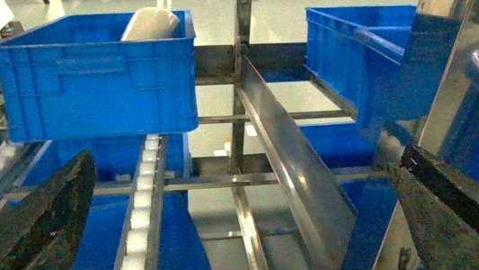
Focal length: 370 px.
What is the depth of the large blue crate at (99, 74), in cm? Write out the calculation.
True size ≈ 29.4 cm
Edges: (0, 81), (194, 69)
Size in the image = √((194 − 0)² + (81 − 69)²) = 194 px
Depth = focal length × true size / size in the image = 370 × 29.4 / 194 = 56.1 cm
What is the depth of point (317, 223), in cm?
42.9
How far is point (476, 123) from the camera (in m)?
0.216
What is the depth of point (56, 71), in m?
0.552
